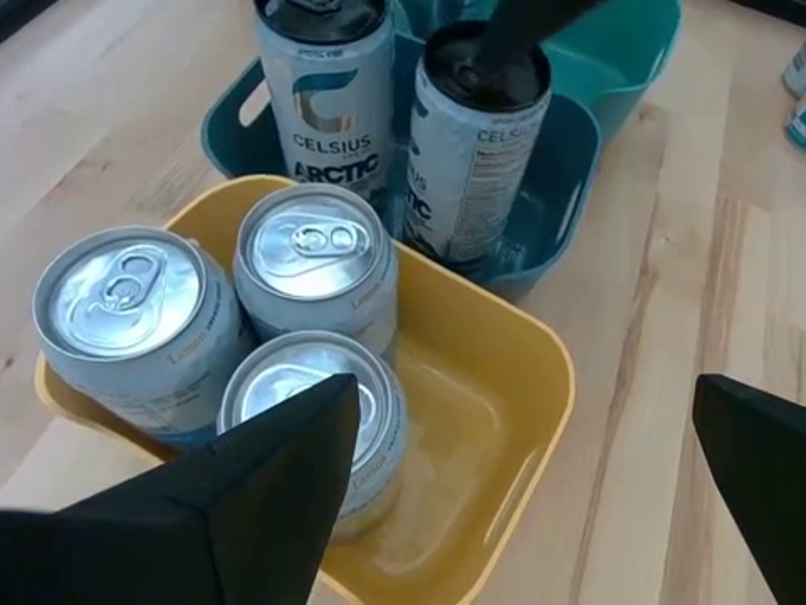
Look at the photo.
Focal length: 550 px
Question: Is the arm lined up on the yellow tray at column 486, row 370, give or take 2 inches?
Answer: No

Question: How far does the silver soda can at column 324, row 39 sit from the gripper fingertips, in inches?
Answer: Estimated at 7.2 inches.

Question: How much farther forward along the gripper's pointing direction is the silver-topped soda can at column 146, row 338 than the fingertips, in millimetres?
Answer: I'd say 72 millimetres.

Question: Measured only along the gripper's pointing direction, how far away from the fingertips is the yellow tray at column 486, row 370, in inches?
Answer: Looks like 6.9 inches.

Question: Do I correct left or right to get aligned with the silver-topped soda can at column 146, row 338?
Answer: It's left for the silver-topped soda can at column 146, row 338.

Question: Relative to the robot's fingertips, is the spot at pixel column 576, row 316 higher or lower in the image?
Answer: The spot at pixel column 576, row 316 is higher in the image.

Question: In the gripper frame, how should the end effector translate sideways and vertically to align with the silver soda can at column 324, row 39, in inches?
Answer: Move 3.0 inches left and 3.3 inches up.

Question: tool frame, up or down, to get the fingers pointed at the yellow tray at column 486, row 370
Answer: Shift down.

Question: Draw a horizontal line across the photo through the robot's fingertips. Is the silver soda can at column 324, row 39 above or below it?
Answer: In the photo, the silver soda can at column 324, row 39 is above the robot's fingertips.

